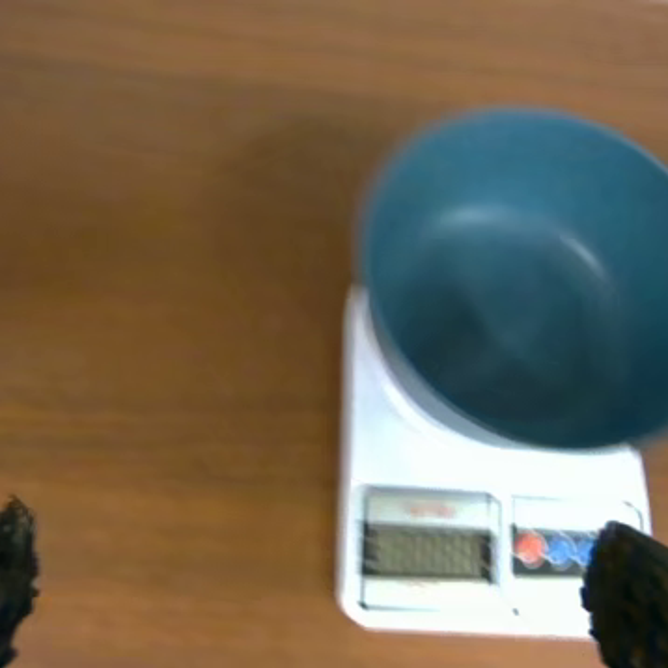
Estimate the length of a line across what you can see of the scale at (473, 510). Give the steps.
Physical size ≈ 15.6 cm
Opposite edges: (341, 457), (641, 469)
Apparent size = √((641 − 341)² + (469 − 457)²) = 300 px
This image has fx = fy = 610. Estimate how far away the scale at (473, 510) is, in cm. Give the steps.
Distance from the camera = focal length × physical size ÷ apparent size = 610 × 15.6 ÷ 300 = 31.7 cm
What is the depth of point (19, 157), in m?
0.374
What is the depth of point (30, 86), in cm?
39.7
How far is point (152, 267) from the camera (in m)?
0.354
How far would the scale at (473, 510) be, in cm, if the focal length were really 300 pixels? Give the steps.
Distance from the camera = focal length × physical size ÷ apparent size = 300 × 15.6 ÷ 300 = 15.6 cm
